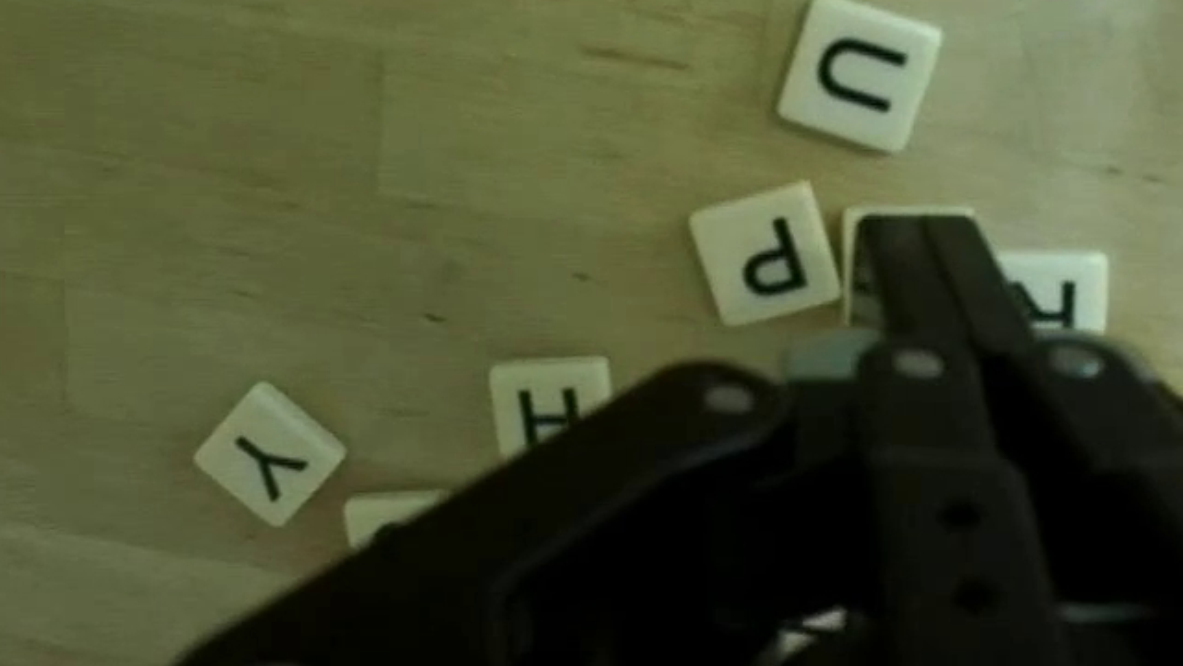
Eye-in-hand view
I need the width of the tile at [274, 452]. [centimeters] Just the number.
1.8

